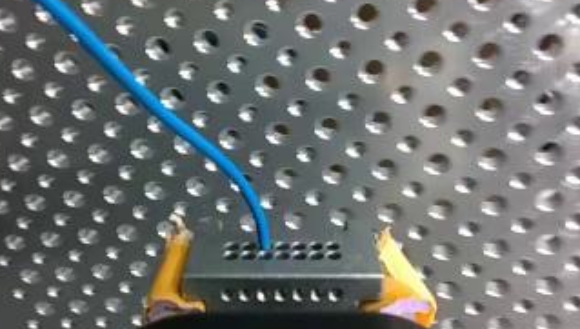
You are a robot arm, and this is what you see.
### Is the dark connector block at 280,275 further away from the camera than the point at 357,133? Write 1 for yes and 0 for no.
0

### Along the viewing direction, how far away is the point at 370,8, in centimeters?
Somewhere near 19.9 centimeters.

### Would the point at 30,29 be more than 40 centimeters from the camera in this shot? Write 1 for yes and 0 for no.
0

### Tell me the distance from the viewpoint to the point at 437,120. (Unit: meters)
Around 0.213 meters.

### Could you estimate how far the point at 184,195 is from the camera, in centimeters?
Looks like 23.9 centimeters.

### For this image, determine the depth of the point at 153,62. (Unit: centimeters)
21.5 centimeters from the camera.

